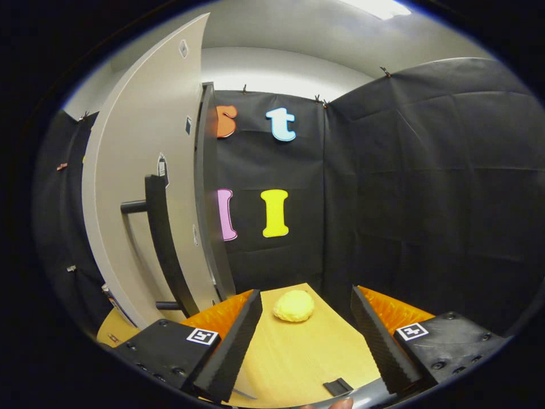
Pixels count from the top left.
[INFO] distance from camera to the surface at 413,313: 0.065 m
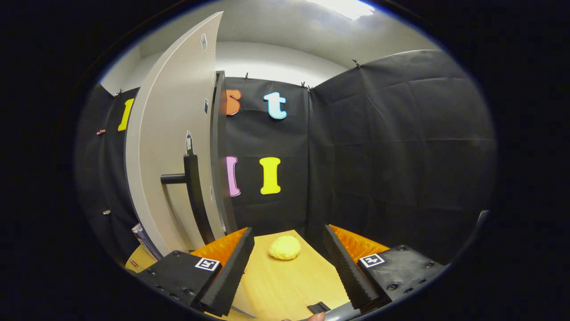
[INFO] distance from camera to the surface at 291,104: 1.122 m
